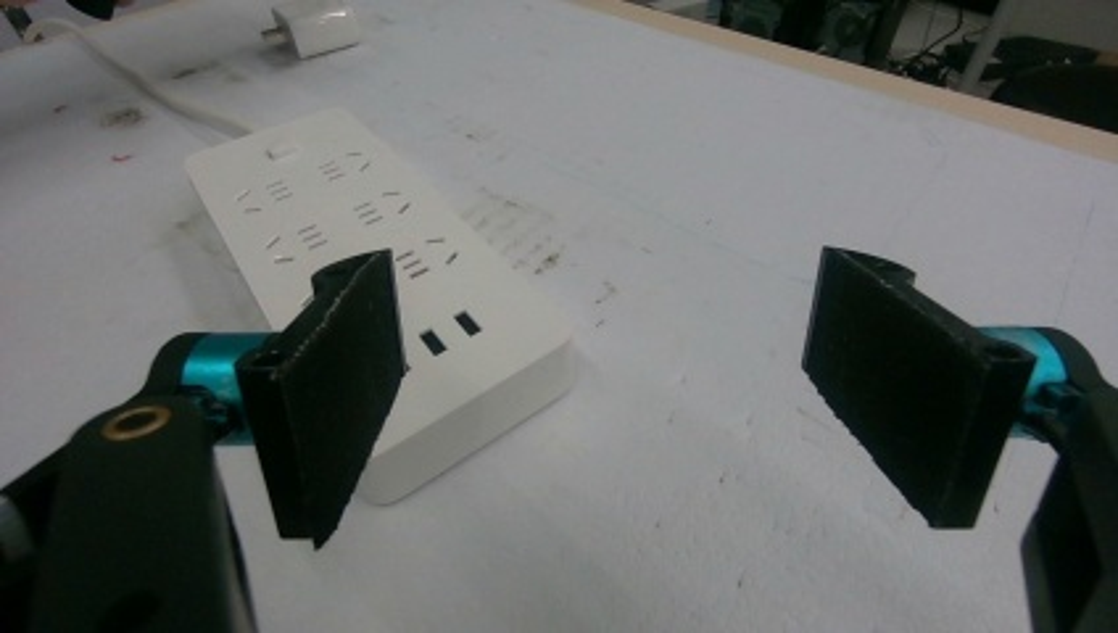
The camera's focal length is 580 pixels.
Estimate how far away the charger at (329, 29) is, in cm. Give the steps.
Physical span ≈ 6.1 cm
Opposite edges: (275, 29), (359, 29)
Apparent span = 359 − 275 = 84 px
Depth = focal length × physical span ÷ apparent span = 580 × 6.1 ÷ 84 = 42.1 cm
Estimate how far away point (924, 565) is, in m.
0.171
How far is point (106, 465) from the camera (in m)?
0.060
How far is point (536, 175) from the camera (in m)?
0.316
